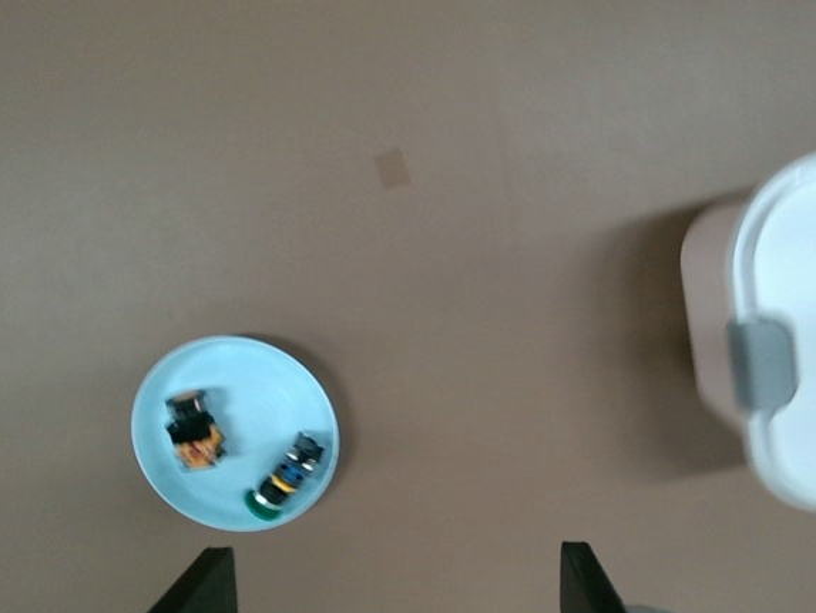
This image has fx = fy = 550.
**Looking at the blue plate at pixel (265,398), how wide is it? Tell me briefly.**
It measures about 0.185 m.

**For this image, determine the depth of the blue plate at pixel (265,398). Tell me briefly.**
Roughly 0.508 m from the viewpoint.

